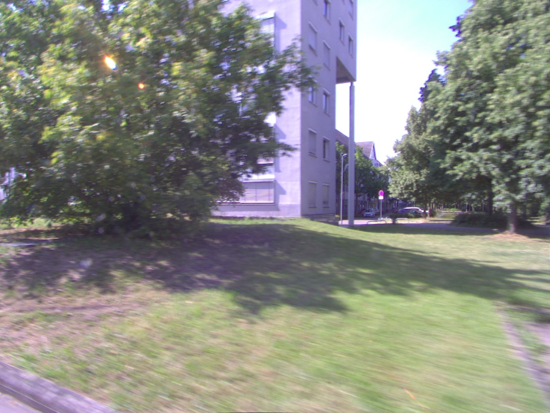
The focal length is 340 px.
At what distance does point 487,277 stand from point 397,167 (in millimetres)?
33798

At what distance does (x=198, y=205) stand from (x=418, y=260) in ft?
16.8

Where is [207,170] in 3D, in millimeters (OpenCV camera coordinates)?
(-1466, -740, 7247)

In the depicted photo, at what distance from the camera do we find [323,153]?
22.9 m

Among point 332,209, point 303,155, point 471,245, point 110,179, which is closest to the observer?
point 110,179

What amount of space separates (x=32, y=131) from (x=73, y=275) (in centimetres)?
361

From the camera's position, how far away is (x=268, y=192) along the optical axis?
20.0 metres

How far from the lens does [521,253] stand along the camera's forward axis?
1085 cm

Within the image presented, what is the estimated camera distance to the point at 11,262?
5.23m

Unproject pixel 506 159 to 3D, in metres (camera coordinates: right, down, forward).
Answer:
(9.59, -1.85, 14.66)

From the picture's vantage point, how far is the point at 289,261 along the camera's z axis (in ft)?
21.6

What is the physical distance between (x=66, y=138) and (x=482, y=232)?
2127cm

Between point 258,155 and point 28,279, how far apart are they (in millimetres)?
4902

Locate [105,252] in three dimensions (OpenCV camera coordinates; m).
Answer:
(-3.16, 0.82, 6.10)

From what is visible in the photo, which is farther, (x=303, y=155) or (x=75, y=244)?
(x=303, y=155)

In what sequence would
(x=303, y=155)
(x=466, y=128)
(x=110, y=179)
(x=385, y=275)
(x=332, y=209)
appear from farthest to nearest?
(x=332, y=209), (x=303, y=155), (x=466, y=128), (x=110, y=179), (x=385, y=275)

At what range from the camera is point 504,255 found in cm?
1035

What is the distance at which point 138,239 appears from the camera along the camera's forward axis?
7.38 meters

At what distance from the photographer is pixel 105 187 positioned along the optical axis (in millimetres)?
7393

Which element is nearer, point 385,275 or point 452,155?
point 385,275

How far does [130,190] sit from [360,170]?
178 feet

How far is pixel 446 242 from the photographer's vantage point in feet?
47.8

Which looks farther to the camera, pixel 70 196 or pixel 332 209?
pixel 332 209
